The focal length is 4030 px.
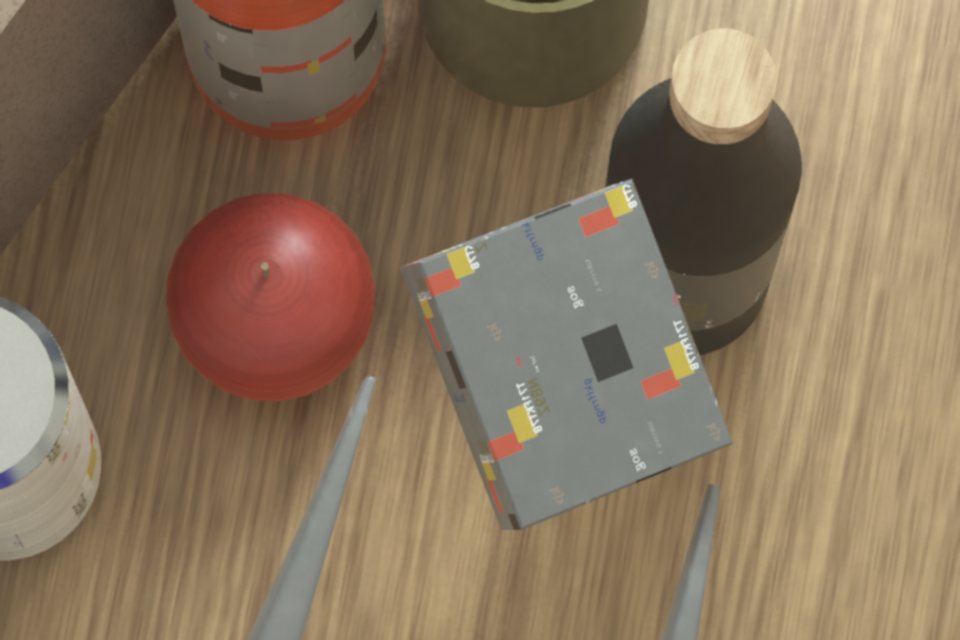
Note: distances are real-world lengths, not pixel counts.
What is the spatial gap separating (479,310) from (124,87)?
0.953ft

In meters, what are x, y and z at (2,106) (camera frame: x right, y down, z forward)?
(-0.151, -0.068, 1.278)

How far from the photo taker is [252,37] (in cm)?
128.2

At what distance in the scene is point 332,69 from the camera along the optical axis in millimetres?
1332

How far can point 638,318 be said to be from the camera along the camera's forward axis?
1.160 meters

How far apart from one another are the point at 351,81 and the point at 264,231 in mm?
68

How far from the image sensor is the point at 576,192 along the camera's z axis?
1.393m

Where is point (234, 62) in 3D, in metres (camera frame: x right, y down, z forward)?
(-0.080, -0.084, 1.315)

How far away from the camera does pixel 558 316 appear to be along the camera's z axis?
1.155 m

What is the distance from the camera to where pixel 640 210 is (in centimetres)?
116.2

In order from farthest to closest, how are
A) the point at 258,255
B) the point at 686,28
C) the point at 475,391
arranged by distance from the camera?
the point at 686,28, the point at 258,255, the point at 475,391

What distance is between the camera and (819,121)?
139.9 cm

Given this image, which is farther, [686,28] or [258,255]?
[686,28]

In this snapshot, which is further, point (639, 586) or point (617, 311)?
point (639, 586)

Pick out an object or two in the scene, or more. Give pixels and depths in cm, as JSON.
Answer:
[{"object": "box", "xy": [567, 356], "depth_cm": 115.5}]

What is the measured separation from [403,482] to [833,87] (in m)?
0.204

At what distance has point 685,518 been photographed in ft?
4.483

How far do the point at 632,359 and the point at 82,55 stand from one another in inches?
10.29
